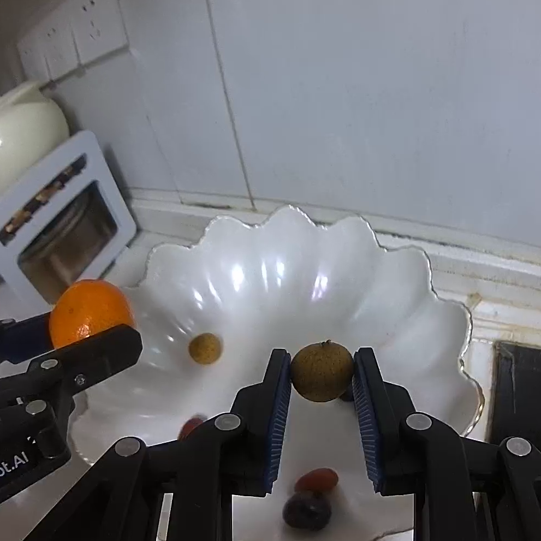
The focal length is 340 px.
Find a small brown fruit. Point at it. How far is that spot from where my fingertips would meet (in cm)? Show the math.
Where the fingertips would meet: at (324, 359), depth ≈ 12.9 cm
Small brown fruit: at (321, 370), depth ≈ 10.9 cm
Forward = object depth - fingertip depth = 10.9 - 12.9 = -2.0 cm
Right of the fingertips ≈ -0.1 cm
Down from the fingertips ≈ -0.2 cm
Total distance = √(forward² + right² + down²) = √((-2.0)² + (-0.1)² + (-0.2)²) = 2.0 cm
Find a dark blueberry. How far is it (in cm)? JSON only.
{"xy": [305, 511], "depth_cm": 15.6}
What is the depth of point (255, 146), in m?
0.28
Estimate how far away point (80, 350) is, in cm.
9.7
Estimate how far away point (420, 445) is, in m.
0.07
